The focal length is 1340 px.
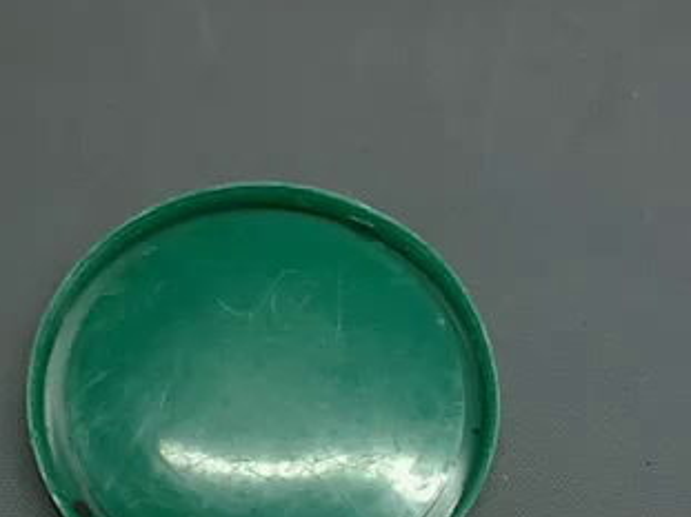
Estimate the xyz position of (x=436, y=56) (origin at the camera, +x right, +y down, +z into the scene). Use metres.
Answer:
(0.020, -0.045, 0.301)

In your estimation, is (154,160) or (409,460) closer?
(409,460)

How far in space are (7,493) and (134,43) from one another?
10.3 centimetres

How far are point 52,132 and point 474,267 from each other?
0.300 ft

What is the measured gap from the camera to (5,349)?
26.0cm

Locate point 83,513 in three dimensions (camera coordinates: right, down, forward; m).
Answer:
(-0.047, 0.045, 0.242)

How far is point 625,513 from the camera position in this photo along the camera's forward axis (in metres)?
0.255

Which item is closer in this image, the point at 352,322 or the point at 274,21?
the point at 352,322

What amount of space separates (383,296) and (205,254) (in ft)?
0.119

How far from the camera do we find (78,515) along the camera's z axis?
9.52 inches

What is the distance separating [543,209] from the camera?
0.936ft

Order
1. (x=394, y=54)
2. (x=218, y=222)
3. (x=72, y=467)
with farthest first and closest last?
(x=394, y=54)
(x=218, y=222)
(x=72, y=467)

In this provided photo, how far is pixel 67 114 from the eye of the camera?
286mm

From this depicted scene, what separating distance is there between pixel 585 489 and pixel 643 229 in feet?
0.199

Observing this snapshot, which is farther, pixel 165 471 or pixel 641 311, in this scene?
pixel 641 311

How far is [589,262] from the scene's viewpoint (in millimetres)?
280

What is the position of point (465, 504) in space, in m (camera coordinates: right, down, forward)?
(0.022, 0.046, 0.247)

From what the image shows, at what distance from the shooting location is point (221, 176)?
0.282 metres

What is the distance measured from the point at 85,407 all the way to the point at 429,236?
7.8 cm

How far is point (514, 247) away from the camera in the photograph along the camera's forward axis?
28.0 centimetres

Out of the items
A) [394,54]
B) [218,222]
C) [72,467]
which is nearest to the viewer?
[72,467]

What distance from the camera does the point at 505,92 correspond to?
0.299m
